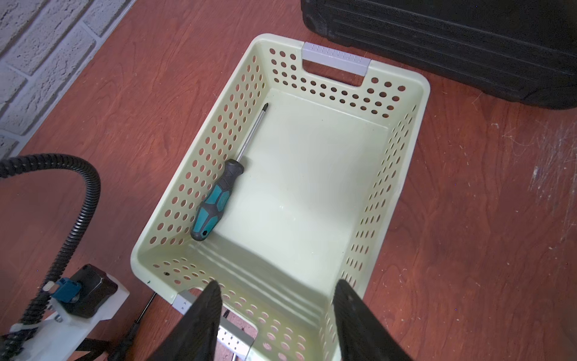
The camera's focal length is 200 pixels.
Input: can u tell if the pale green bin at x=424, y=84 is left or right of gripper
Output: Should be right.
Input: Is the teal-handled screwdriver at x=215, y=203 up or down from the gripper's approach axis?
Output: It's down in the gripper's frame.
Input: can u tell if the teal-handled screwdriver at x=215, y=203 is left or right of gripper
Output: Should be left.
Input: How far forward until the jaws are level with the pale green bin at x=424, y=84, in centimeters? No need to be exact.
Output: Roughly 16 cm.
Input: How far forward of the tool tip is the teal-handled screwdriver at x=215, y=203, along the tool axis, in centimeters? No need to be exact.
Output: Looks like 15 cm.
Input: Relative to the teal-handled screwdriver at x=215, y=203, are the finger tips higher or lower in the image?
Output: The finger tips are lower in the image.
